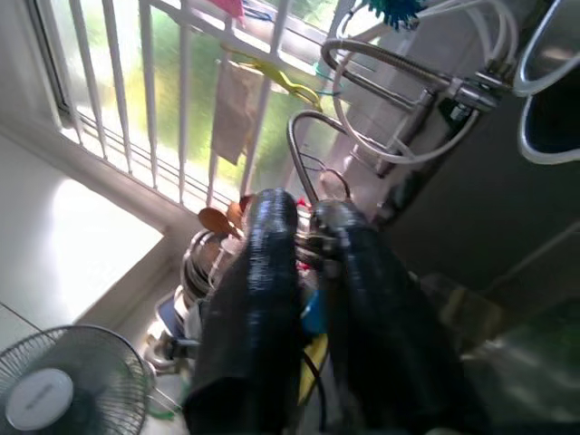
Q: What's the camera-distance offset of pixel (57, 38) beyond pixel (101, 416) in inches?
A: Around 5.2 in
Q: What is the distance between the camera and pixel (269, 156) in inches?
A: Around 36.2 in
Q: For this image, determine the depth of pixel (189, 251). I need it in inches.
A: Around 42.6 in
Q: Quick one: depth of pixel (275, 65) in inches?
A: Around 27.6 in
